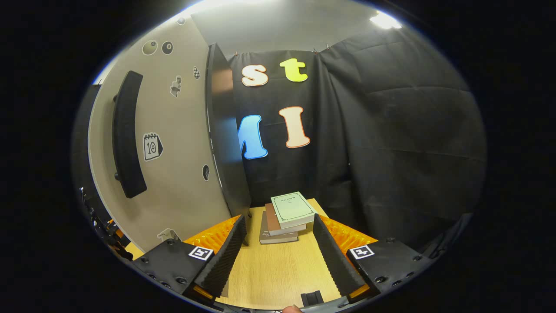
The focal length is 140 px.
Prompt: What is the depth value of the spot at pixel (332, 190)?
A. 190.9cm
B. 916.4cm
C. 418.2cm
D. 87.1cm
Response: D

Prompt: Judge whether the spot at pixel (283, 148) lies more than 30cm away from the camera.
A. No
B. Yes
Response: B

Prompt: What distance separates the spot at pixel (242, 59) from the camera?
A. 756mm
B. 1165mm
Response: A

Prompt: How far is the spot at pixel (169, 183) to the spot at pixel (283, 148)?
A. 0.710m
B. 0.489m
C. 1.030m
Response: A

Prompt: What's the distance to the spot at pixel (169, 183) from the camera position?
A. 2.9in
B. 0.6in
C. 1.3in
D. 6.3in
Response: D

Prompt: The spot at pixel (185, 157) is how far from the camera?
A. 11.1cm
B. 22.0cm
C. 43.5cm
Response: B

